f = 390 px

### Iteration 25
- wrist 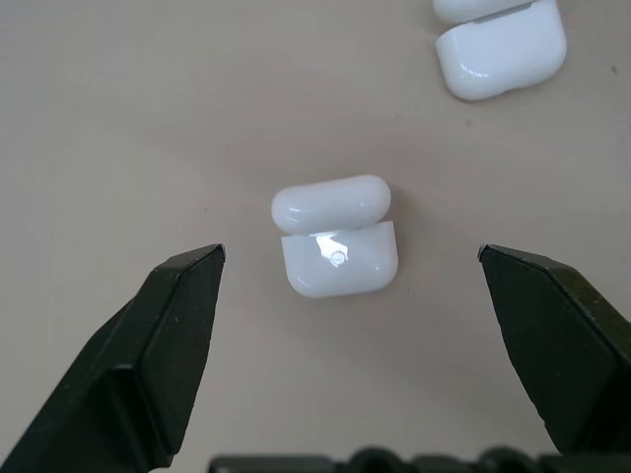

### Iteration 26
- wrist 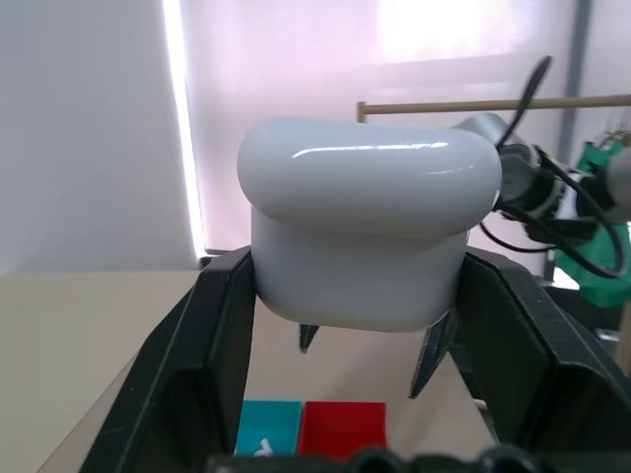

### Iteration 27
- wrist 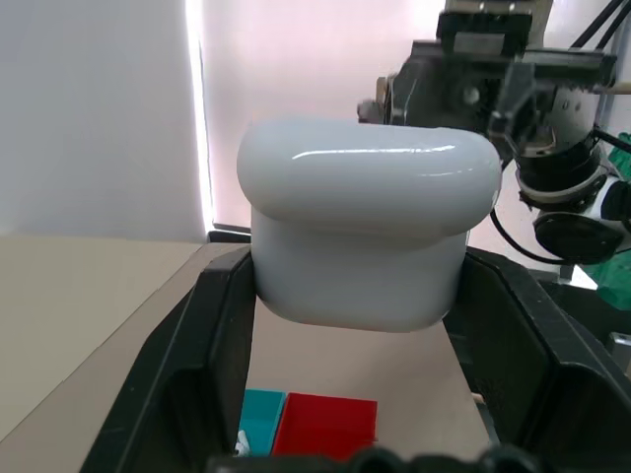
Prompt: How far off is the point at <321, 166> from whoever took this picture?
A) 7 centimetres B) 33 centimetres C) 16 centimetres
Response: A

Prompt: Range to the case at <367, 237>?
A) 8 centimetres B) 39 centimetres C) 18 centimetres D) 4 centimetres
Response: A

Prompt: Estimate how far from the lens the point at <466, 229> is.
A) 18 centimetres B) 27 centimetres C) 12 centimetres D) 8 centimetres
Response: D

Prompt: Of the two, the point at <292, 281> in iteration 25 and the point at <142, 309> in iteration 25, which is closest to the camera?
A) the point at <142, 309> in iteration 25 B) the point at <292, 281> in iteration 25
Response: A

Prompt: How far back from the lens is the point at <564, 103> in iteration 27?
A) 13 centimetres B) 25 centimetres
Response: B

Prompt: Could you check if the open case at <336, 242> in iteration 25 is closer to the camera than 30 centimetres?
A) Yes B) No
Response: A

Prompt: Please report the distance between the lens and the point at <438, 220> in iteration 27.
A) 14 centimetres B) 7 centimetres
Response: B

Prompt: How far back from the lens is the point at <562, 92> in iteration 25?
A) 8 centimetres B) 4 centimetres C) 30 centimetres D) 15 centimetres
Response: D

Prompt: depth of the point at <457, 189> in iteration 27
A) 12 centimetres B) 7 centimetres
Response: B

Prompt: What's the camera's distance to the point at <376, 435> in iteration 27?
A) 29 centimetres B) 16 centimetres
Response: A

